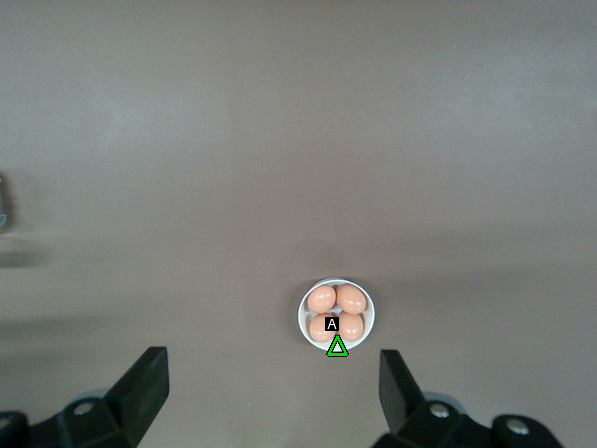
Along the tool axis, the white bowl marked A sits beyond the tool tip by 38.4 cm.
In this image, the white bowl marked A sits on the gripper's right.
